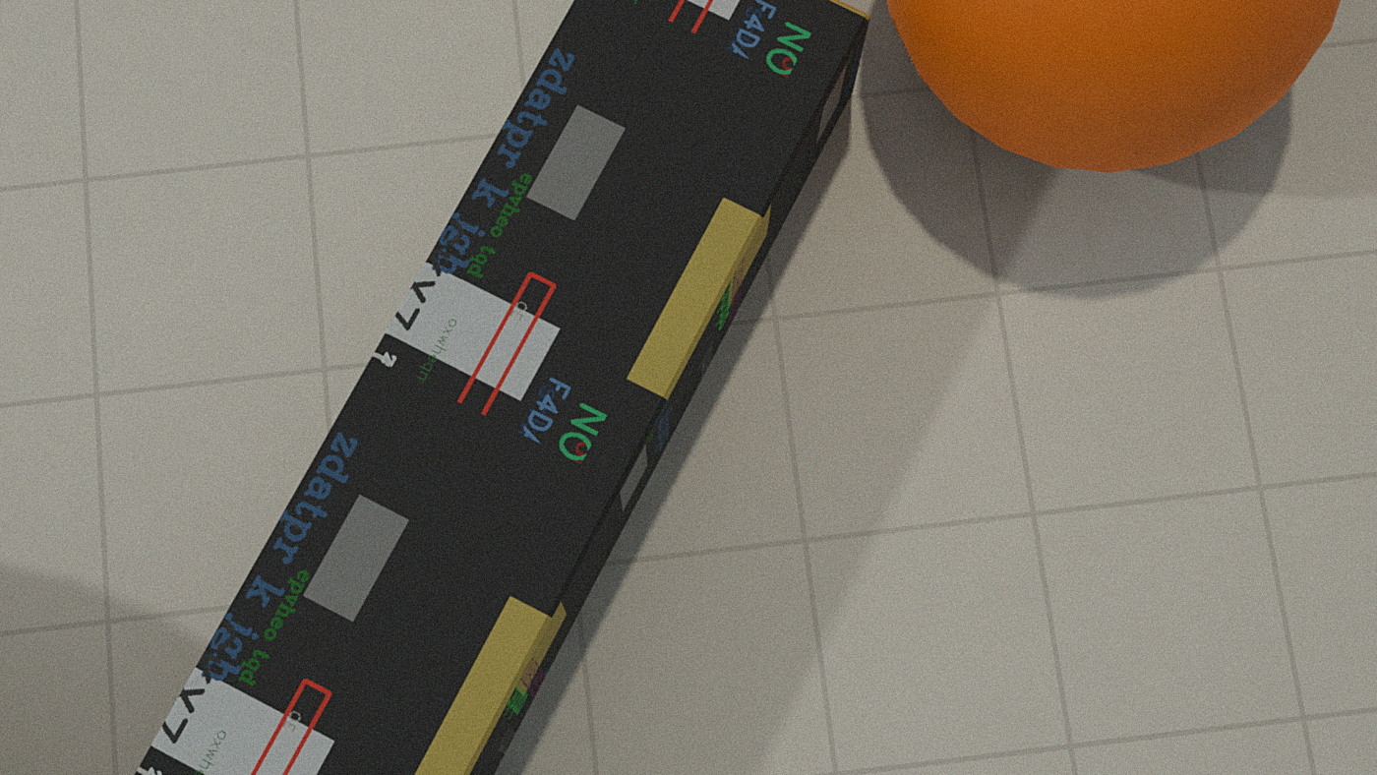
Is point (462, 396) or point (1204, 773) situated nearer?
point (462, 396)

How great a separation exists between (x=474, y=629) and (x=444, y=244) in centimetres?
6.5

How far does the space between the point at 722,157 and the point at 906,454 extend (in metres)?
0.067

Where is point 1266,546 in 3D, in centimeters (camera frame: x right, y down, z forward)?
(10.5, 2.9, 36.1)

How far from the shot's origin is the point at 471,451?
0.327 metres

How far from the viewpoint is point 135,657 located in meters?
0.355

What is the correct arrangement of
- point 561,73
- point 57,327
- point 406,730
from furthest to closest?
point 57,327 > point 561,73 > point 406,730

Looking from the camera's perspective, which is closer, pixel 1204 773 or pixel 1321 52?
pixel 1204 773

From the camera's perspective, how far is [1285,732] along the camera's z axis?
354mm

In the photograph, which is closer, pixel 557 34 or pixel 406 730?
pixel 406 730

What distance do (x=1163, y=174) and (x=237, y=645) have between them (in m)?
0.191

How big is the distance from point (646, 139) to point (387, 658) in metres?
0.097

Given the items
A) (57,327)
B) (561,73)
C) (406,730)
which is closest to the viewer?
(406,730)

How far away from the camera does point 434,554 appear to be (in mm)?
323

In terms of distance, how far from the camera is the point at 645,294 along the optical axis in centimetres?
33.3

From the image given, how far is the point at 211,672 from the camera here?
1.043 feet

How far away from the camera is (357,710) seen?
1.039ft

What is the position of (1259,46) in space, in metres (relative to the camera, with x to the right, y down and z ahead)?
(0.092, -0.055, 0.321)

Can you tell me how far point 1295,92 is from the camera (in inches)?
15.04

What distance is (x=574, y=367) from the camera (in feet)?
1.083

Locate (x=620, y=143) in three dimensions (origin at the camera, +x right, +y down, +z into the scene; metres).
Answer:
(-0.012, -0.042, 0.339)

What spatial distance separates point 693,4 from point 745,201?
0.037m
